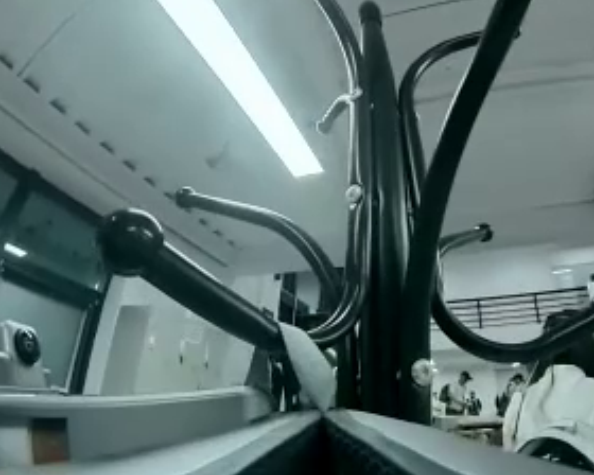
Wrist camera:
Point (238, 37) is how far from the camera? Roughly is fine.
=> roughly 109 centimeters
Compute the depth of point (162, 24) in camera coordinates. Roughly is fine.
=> roughly 138 centimeters
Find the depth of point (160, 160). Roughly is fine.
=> roughly 234 centimeters
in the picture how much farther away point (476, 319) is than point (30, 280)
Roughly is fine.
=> roughly 337 centimeters
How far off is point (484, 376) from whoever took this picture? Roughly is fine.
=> roughly 439 centimeters
